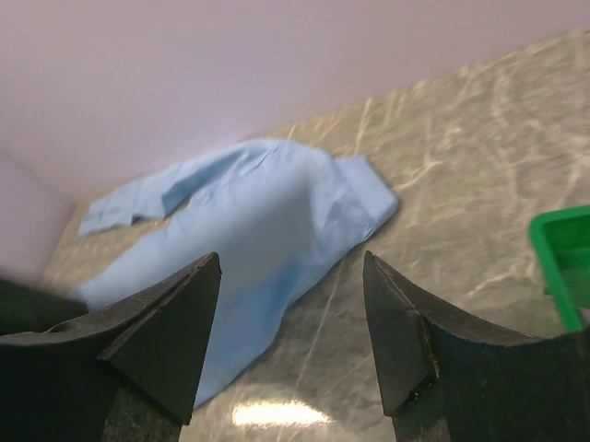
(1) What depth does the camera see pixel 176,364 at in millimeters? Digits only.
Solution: 100
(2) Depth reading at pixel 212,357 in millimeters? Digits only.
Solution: 490
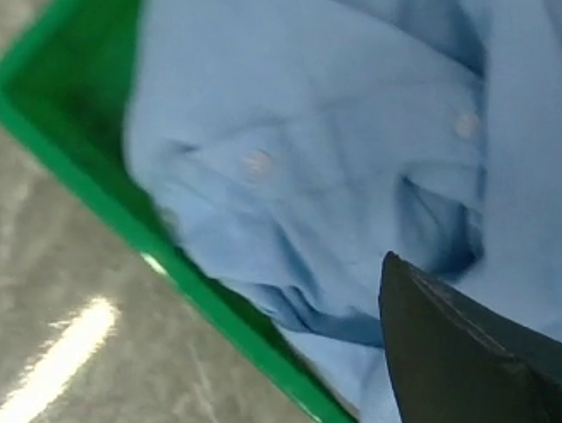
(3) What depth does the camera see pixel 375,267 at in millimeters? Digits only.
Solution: 264
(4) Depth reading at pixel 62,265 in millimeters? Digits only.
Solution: 368
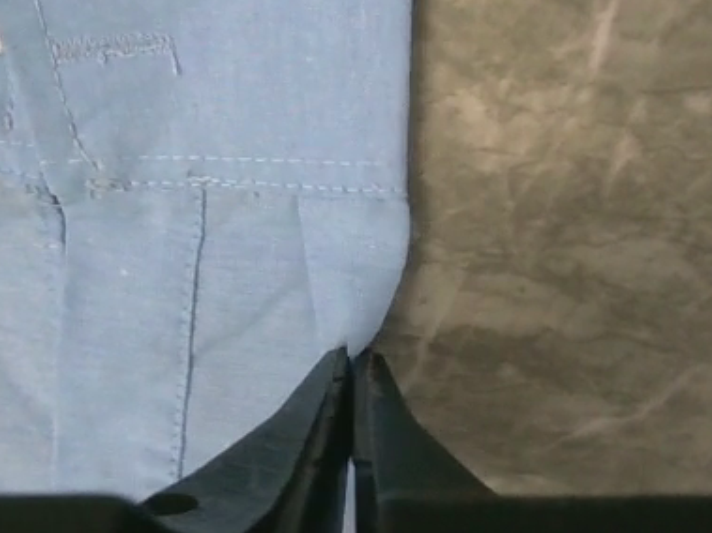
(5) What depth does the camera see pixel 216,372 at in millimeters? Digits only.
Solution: 156
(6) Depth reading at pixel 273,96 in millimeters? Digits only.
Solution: 135
